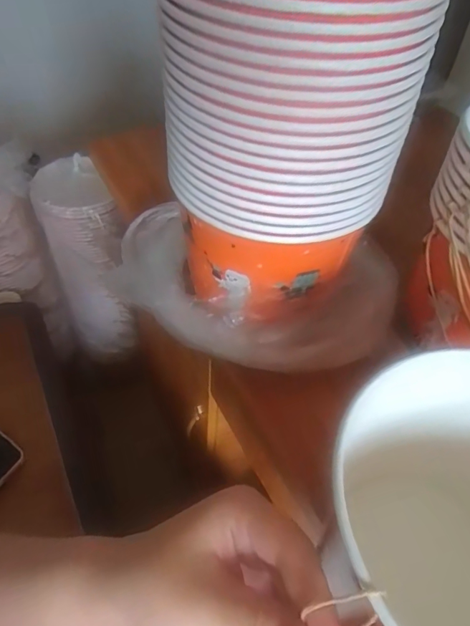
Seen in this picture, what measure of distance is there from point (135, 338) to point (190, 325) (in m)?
0.80

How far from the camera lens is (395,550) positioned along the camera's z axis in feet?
0.99

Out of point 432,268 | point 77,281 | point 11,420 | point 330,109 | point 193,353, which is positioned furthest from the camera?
point 193,353

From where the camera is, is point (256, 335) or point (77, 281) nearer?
point (256, 335)

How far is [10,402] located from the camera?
2.362 ft

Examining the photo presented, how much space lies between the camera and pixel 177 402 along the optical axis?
46.61 inches

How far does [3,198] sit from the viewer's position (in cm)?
81.9

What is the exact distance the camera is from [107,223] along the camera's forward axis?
0.84m

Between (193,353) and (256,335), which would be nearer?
(256,335)

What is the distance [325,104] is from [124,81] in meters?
1.40

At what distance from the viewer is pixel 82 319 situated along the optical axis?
103.4 centimetres

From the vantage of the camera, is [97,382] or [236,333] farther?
[97,382]

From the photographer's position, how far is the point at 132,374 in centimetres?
117.8

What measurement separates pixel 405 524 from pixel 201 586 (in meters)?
0.17

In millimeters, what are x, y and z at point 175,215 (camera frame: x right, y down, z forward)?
(-61, -100, 476)

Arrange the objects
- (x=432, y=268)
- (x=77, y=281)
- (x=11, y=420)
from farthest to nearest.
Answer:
1. (x=77, y=281)
2. (x=11, y=420)
3. (x=432, y=268)

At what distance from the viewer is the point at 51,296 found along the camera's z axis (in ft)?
3.24

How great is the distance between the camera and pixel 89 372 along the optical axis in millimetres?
1173

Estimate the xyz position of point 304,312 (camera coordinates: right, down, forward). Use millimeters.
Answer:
(55, 0, 368)

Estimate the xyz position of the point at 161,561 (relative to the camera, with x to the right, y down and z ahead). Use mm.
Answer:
(-34, 117, 218)

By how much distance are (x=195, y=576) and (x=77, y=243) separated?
75.7 centimetres

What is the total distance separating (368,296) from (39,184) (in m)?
0.68

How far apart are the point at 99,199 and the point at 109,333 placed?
35.5 centimetres
